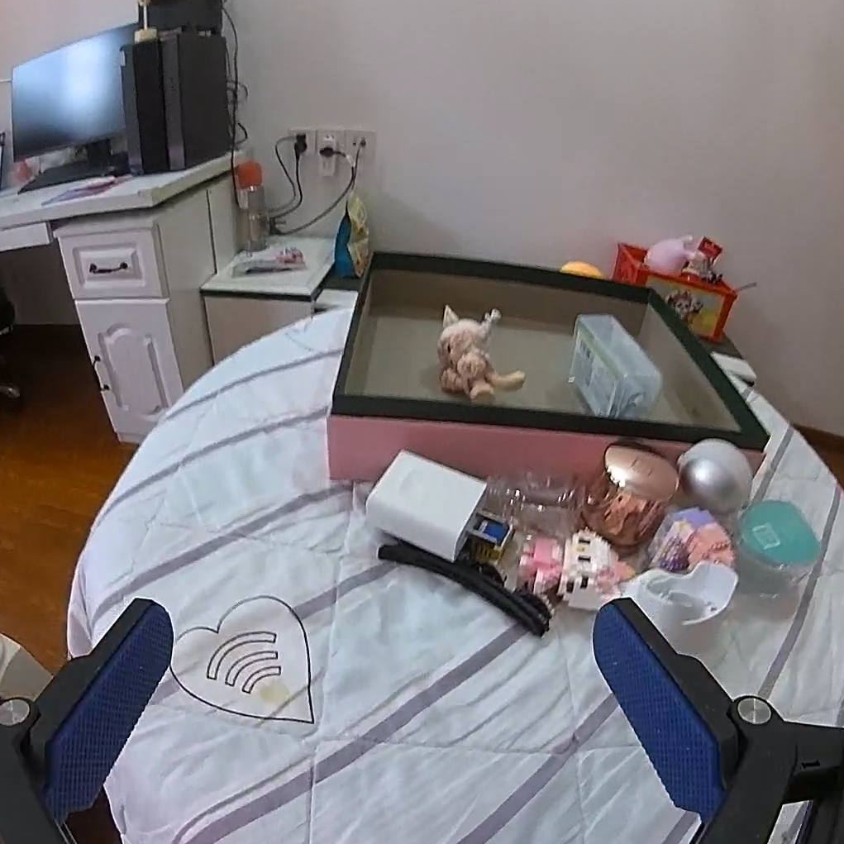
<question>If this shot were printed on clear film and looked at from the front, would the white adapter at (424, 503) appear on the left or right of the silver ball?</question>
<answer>left</answer>
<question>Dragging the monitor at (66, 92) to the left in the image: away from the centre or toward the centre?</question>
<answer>away from the centre</answer>
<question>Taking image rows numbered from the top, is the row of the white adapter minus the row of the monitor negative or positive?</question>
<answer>positive</answer>
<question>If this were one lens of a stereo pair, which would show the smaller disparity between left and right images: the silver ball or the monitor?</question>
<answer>the monitor</answer>
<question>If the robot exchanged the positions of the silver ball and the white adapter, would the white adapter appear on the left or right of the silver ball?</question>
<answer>right</answer>
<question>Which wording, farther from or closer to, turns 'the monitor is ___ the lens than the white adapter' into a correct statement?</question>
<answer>farther from</answer>
